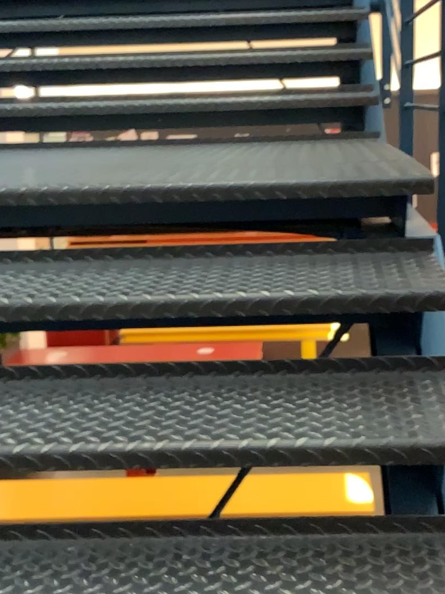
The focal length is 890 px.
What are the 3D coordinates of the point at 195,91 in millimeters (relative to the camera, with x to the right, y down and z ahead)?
(-104, -799, 3510)

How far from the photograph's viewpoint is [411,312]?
1.70 meters

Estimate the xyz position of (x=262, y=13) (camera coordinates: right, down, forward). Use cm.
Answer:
(18, -127, 400)

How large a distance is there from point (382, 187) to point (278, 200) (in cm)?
22

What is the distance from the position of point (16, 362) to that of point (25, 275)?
0.17m

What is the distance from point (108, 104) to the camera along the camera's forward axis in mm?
3484

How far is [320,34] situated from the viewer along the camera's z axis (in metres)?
3.89

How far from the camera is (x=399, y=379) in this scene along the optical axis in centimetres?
160

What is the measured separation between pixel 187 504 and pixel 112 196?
0.72 m

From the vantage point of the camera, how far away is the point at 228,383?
63.8 inches

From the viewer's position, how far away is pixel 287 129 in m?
3.37

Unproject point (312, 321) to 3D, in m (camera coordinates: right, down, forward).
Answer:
(0.18, 0.05, 1.75)

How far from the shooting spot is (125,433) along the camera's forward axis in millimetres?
1459

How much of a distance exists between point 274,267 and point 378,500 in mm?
509

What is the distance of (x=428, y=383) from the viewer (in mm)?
1584

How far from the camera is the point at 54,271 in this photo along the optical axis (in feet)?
5.71

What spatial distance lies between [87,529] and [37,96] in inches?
99.0
